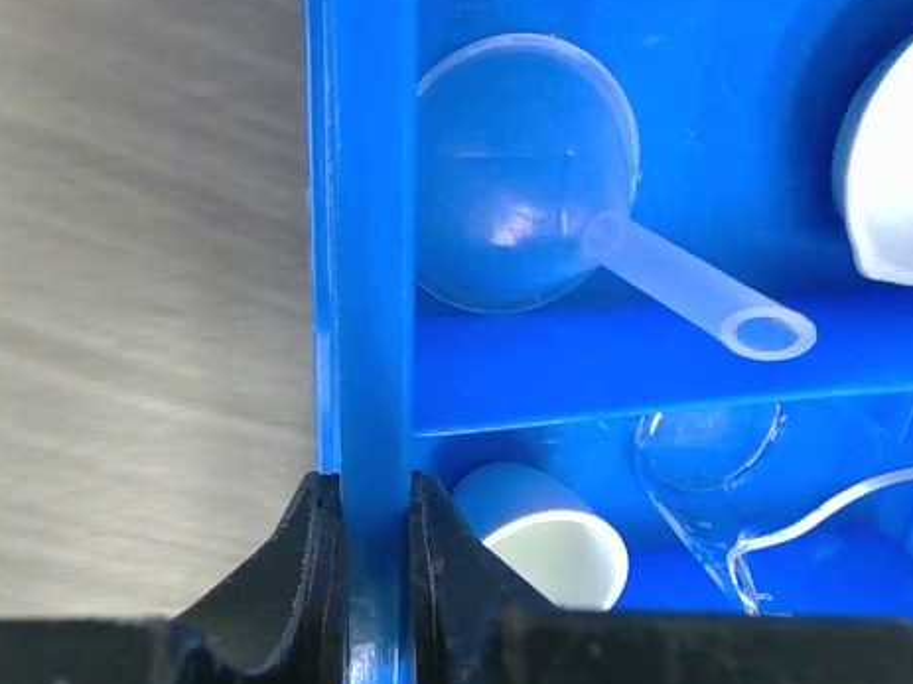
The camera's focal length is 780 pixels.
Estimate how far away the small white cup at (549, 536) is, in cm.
19.5
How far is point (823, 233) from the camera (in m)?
0.205
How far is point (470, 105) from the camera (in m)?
0.175
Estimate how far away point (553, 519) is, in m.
0.181
